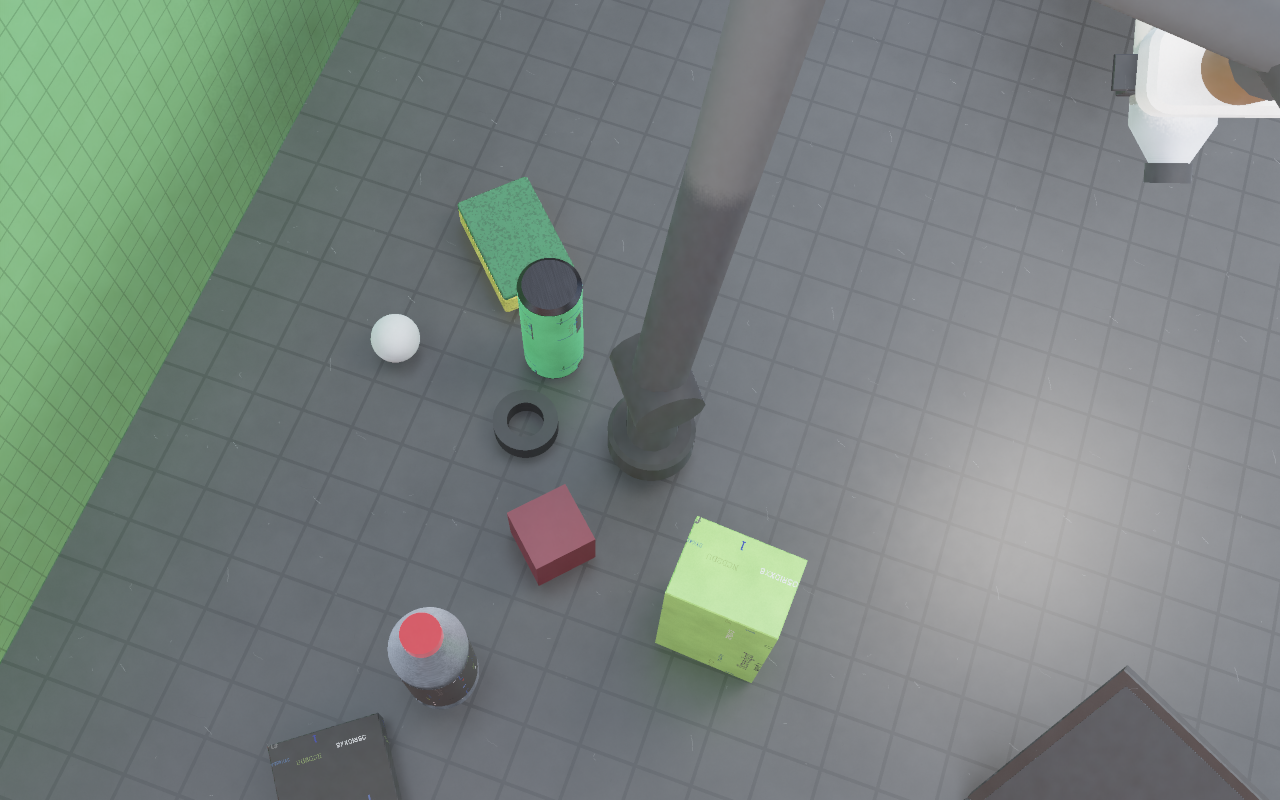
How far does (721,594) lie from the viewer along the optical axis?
0.93 meters

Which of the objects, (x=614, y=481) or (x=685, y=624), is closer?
(x=685, y=624)

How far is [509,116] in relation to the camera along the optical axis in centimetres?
127.1

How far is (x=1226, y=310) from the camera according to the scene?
1214mm

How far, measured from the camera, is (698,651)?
1.04 m

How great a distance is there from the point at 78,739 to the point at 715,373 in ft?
1.99

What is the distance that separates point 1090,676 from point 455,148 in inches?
29.26

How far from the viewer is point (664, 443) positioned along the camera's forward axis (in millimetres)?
1096

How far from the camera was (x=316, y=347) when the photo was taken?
3.842 ft

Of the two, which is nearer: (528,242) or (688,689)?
(688,689)

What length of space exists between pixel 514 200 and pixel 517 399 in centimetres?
19.3

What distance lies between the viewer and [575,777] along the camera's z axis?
1.04 m

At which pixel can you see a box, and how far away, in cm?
(728, 599), 92.3 cm

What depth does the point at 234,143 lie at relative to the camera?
1.60 m

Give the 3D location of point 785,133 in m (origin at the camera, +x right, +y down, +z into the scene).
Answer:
(0.142, -0.259, 1.273)

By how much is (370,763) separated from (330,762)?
0.101 ft

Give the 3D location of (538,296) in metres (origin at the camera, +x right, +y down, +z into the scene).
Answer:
(-0.081, -0.083, 1.048)

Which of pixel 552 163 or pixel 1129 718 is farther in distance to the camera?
pixel 552 163
